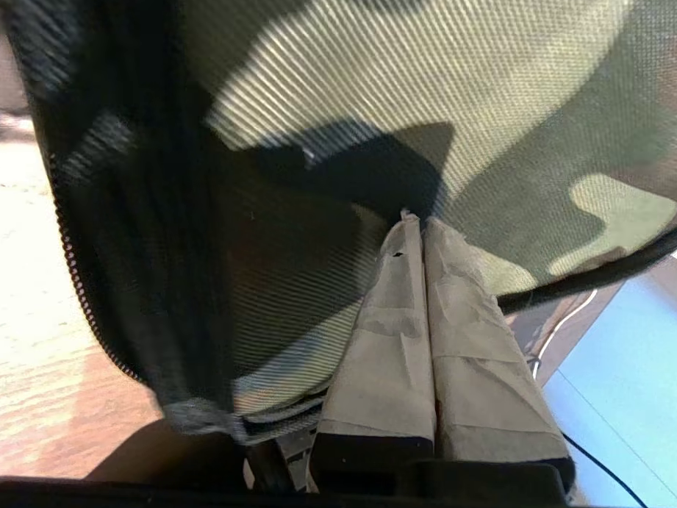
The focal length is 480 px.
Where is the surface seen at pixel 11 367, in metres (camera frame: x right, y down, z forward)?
(-0.211, 0.074, 0.324)

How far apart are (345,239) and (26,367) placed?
0.29m

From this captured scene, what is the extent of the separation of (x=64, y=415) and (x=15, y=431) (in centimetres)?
3.0

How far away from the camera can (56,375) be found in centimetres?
34.7

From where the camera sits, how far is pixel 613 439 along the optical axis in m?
0.89

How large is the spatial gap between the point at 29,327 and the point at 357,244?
266 millimetres

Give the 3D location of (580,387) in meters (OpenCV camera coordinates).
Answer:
(0.496, 0.274, 0.936)

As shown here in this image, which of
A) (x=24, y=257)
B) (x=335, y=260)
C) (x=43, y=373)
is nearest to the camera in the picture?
(x=335, y=260)

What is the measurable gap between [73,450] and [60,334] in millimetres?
141

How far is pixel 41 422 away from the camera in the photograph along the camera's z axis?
0.37m

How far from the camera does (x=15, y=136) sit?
0.25 meters

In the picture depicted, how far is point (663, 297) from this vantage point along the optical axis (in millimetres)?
807

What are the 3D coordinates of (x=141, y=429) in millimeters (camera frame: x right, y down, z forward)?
(-175, 158, 438)

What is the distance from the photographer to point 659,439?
0.84 meters

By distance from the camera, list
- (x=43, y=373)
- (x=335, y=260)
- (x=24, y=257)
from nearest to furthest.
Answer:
1. (x=335, y=260)
2. (x=24, y=257)
3. (x=43, y=373)

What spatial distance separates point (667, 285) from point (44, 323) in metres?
0.91

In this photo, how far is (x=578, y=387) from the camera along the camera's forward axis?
93.8 cm

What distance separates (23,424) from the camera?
359 mm

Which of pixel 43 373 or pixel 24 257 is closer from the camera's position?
pixel 24 257

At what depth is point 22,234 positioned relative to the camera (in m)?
0.28

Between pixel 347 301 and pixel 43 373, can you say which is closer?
pixel 347 301
